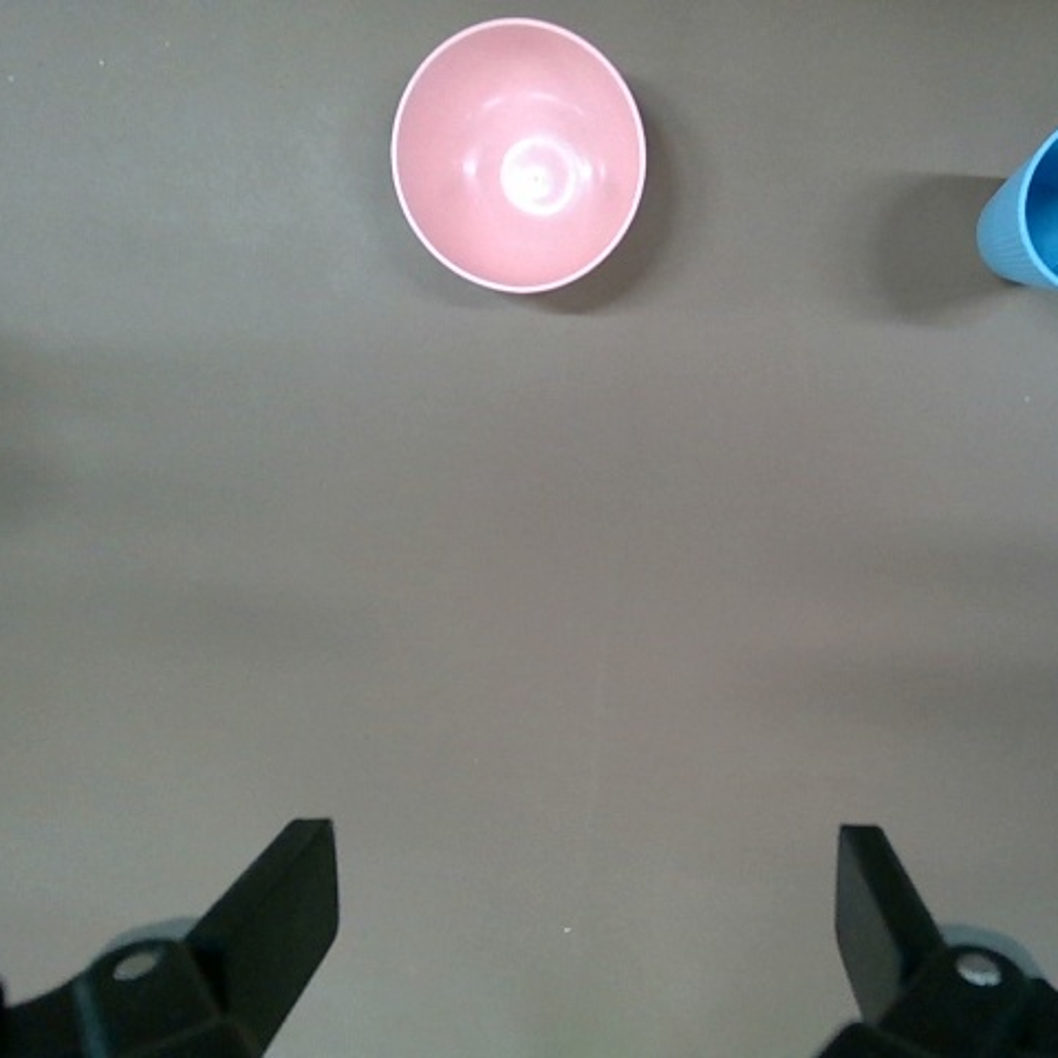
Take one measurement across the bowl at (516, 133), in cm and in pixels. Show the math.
Physical size ≈ 13.6 cm
Edges: (391, 155), (644, 155)
Apparent size = 644 - 391 = 253 px
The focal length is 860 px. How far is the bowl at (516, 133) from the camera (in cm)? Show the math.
Depth = focal length × physical size / apparent size = 860 × 13.6 / 253 = 46.2 cm
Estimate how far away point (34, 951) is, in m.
0.643
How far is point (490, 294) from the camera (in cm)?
51.6
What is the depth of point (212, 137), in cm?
50.5
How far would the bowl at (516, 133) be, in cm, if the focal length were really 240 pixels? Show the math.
Depth = focal length × physical size / apparent size = 240 × 13.6 / 253 = 12.9 cm
